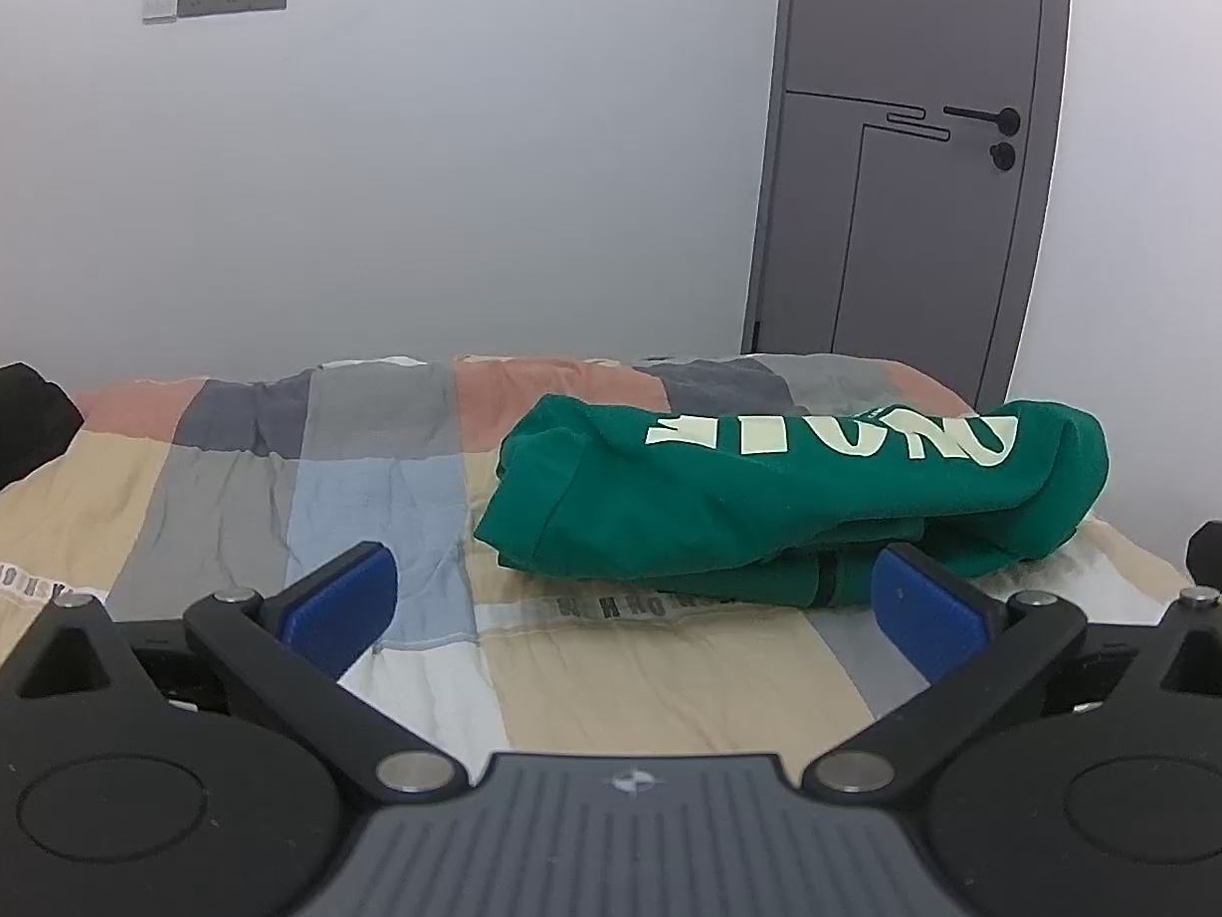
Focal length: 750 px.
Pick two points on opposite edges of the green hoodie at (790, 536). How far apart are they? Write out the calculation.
Actual size ≈ 14.5 cm
Edges: (790, 604), (792, 416)
Apparent size = √((792 − 790)² + (604 − 416)²) = 188 px
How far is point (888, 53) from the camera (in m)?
1.532
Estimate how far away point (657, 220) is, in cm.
204.4
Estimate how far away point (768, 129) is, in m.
1.993
